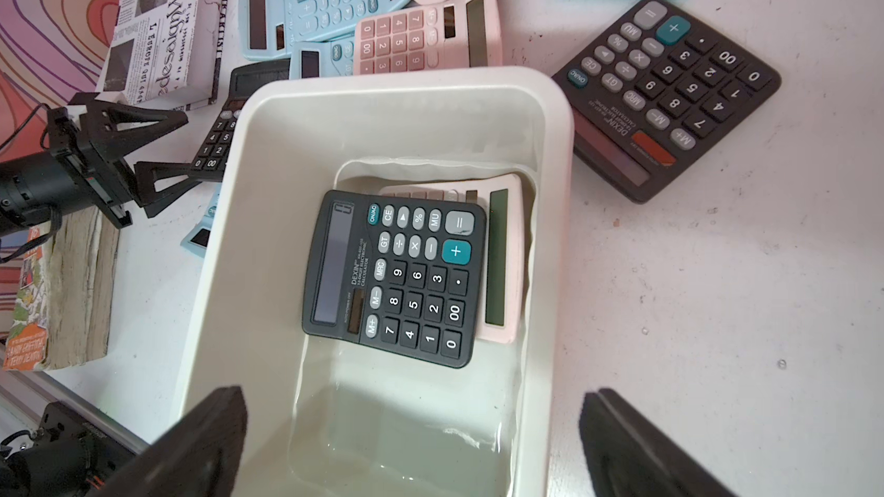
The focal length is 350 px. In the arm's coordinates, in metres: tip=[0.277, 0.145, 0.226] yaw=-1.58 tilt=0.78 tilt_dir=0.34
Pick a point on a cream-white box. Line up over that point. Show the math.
Cream-white box: at (401, 78)
Where the gripper would land: (501, 346)
Error right in the picture ≈ -0.036 m
Error up in the picture ≈ 0.147 m
Picture right, in the arm's axes = (cos(yaw), sin(yaw)) = (cos(-1.58), sin(-1.58)) = (-0.009, -1.000)
Picture up, in the arm's axes = (-sin(yaw), cos(yaw)) = (1.000, -0.009)
Move = error right × picture right + error up × picture up = -0.036 × (-0.009, -1.000) + 0.147 × (1.000, -0.009) = (0.147, 0.035) m
Goal = tip + move = (0.277, 0.145) + (0.147, 0.035) = (0.424, 0.180) m
Distance to move = √(0.147² + 0.035²) = 0.151 m
Already lined up (within 0.02 m)? 0.151 ≥ 0.02, so no
